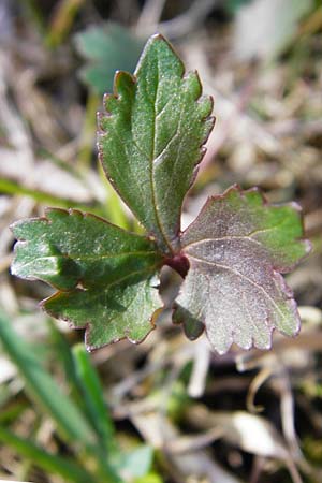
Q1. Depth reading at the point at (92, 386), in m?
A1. 0.158 m or so.

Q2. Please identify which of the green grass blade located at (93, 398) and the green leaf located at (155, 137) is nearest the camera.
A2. The green leaf, by the look of it.

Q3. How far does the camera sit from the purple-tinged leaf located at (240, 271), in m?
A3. 0.122 m or so.

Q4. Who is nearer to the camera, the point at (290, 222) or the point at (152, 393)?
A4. The point at (290, 222), by the look of it.

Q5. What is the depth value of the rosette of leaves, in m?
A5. Estimated at 0.129 m.

